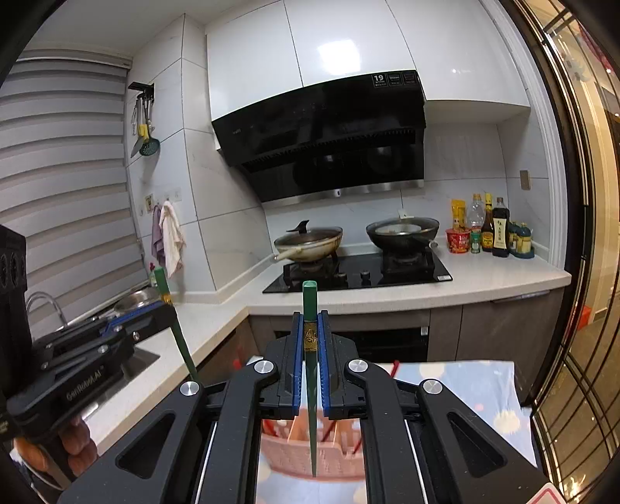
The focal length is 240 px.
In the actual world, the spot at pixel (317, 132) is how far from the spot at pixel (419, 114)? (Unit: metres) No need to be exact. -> Straight line: 0.42 metres.
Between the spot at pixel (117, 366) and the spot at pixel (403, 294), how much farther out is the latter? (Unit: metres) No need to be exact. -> Close to 0.67 metres.
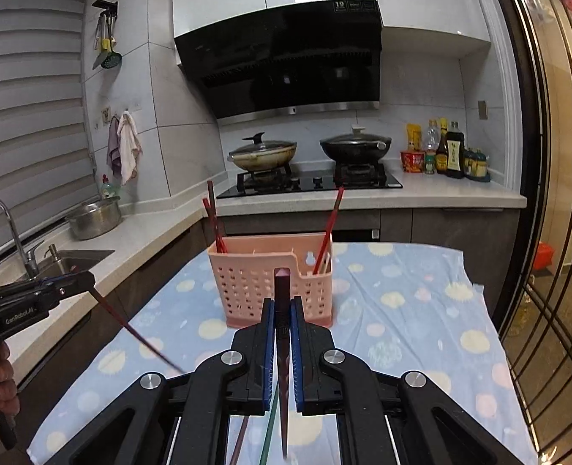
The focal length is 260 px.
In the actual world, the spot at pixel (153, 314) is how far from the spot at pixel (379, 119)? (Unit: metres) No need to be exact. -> Straight line: 1.35 metres.
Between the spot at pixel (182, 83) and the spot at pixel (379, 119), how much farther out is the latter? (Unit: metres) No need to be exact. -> Close to 0.21 metres.
